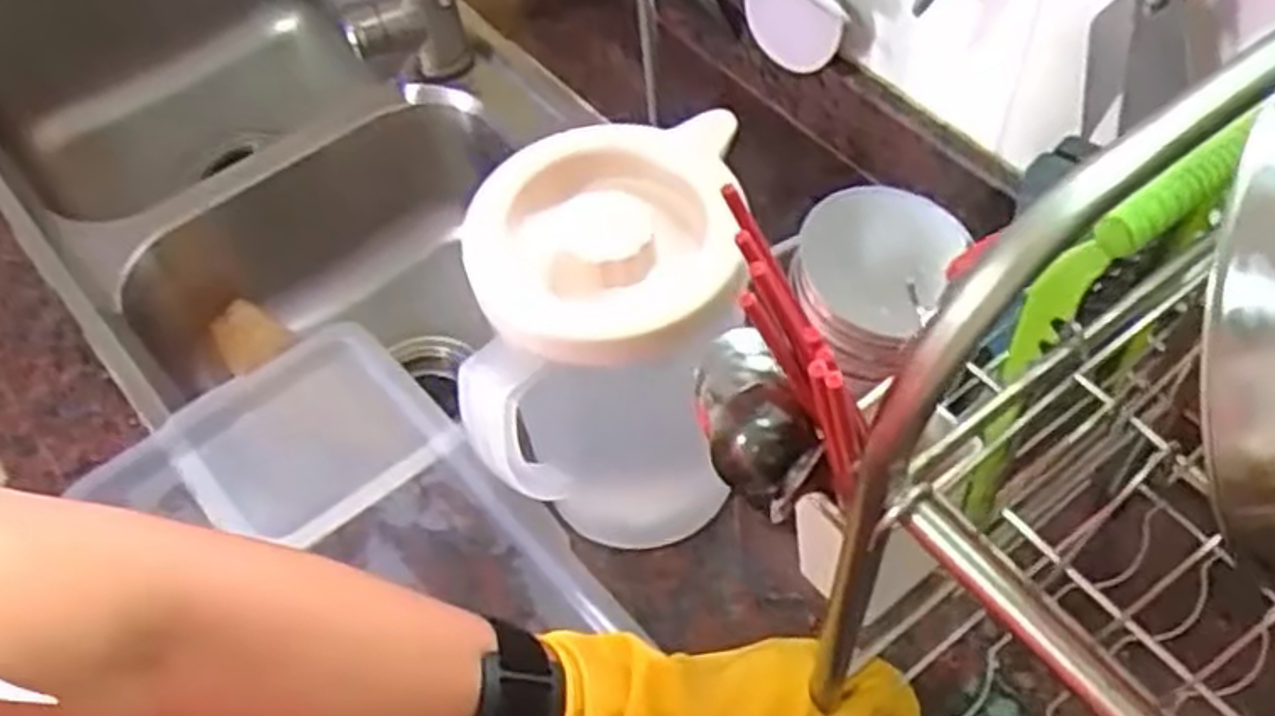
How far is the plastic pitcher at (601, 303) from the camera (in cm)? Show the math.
Edges: (604, 122), (601, 545)
Actual size ~ 22.8 cm
Apparent size = sqrt((604 - 601)**2 + (545 - 122)**2) = 423 px
Focal length ~ 1090 px
Distance from the camera = focal length * actual size / apparent size = 1090 * 22.8 / 423 = 58.8 cm
